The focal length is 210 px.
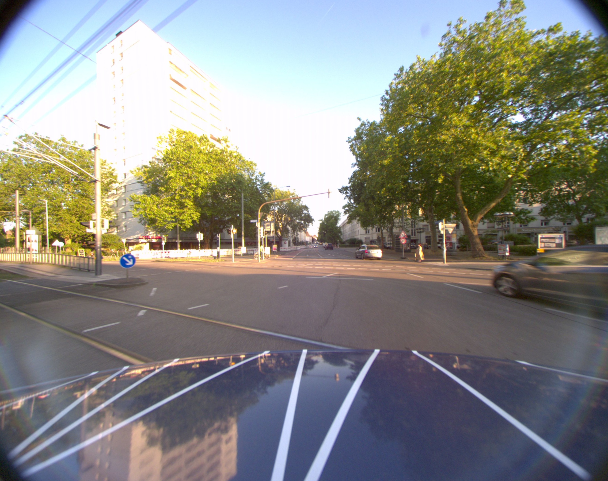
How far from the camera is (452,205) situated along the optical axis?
29528 millimetres

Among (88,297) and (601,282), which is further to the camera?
(88,297)

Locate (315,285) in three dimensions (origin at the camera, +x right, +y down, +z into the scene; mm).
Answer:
(410, 1693, 8494)

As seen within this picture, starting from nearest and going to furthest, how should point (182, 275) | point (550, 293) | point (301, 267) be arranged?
point (550, 293) → point (182, 275) → point (301, 267)

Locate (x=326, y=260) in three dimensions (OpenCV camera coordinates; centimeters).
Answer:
(224, 179, 2223)

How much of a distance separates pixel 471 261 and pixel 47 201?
59.0 metres

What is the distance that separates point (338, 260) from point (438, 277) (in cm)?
1171

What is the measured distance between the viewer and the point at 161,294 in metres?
7.40

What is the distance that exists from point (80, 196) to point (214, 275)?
46515 mm

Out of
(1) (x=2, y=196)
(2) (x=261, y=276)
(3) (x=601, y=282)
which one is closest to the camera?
(3) (x=601, y=282)

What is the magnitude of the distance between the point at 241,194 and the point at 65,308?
28.1 meters

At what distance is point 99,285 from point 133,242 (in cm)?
4360

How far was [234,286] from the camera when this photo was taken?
8640mm

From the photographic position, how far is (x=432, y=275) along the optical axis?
10911 mm

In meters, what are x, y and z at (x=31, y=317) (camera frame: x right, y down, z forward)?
(-6.83, 1.86, 5.32)

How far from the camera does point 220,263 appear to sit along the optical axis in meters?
20.1

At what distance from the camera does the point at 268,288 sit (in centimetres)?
806

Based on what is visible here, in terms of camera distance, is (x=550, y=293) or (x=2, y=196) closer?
(x=550, y=293)

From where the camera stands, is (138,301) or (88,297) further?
(88,297)

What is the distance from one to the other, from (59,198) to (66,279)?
36.7m

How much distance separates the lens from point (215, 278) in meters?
10.6

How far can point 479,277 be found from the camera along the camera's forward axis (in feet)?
34.0

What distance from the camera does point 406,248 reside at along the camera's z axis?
1281 inches
